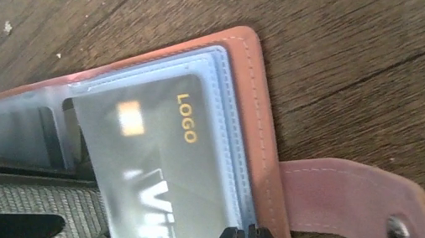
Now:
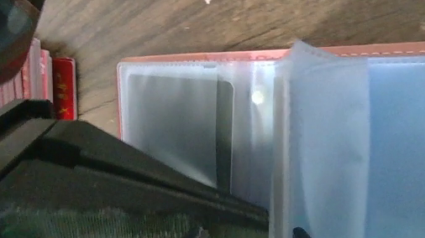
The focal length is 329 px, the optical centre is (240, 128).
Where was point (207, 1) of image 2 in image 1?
[59, 55]
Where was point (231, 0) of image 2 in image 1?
[79, 51]
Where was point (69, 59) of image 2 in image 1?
out of view
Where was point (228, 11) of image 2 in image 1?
[79, 62]
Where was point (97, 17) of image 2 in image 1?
out of view
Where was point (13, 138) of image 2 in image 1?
out of view
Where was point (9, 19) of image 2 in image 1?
out of view
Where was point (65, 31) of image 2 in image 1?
out of view
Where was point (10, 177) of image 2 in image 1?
out of view
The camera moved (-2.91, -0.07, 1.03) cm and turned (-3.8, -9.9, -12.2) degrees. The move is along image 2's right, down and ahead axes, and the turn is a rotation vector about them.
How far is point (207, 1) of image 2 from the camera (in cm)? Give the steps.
In image 1: (59, 55)
Lens distortion: small
With the camera's turn undone = (59, 55) rotated by (3.8, 9.9, 12.2) degrees = (144, 9)
Shift in x = 144 − 207 = -63 px
Pixels from centre = 144 − 240 = -96 px
Depth = (focal length × move right − pixels from centre × move ahead) / shift = (329 × (-2.91) − (-96) × 1.03) / (-63) = (-957.39 − (-98.88)) / (-63) = -858.51 / (-63) = 13.6 cm
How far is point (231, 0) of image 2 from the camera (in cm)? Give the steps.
In image 1: (79, 51)
Lens distortion: small
With the camera's turn undone = (79, 51) rotated by (3.8, 9.9, 12.2) degrees = (163, 8)
Shift in x = 163 − 231 = -68 px
Pixels from centre = 163 − 240 = -77 px
Depth = (focal length × move right − pixels from centre × move ahead) / shift = (329 × (-2.91) − (-77) × 1.03) / (-68) = (-957.39 − (-79.31)) / (-68) = -878.08 / (-68) = 12.9 cm
